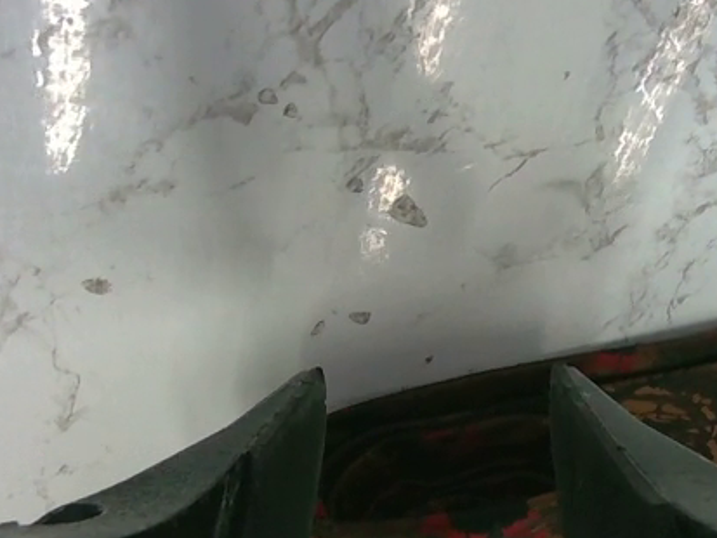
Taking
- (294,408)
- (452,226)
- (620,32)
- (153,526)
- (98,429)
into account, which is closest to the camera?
(153,526)

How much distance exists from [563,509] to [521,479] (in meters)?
0.073

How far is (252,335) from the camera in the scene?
18.2 centimetres

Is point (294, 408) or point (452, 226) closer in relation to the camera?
point (294, 408)

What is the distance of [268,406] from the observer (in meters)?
0.120

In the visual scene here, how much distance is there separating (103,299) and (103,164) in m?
0.036

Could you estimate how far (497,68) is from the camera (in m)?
0.148

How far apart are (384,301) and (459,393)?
4.2 centimetres

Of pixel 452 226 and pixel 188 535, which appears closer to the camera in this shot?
pixel 188 535

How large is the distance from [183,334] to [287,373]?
0.031 meters

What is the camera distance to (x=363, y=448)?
0.197 meters

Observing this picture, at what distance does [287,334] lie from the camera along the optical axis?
0.183 meters

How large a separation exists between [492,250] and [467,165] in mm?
27

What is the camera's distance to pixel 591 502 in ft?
0.327

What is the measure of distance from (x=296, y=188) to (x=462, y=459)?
9.5 cm

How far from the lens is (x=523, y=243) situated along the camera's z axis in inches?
6.98

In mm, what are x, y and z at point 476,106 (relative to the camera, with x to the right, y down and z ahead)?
(27, -36, 153)

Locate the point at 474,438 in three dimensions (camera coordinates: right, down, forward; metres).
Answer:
(0.034, 0.050, 0.197)

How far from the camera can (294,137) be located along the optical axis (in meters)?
0.151

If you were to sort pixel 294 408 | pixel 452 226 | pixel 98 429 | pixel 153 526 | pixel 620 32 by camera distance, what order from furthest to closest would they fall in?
pixel 98 429, pixel 452 226, pixel 620 32, pixel 294 408, pixel 153 526

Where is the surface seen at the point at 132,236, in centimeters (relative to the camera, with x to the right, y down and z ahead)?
(-5.0, -0.7, 15.9)

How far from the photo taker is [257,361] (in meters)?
0.187
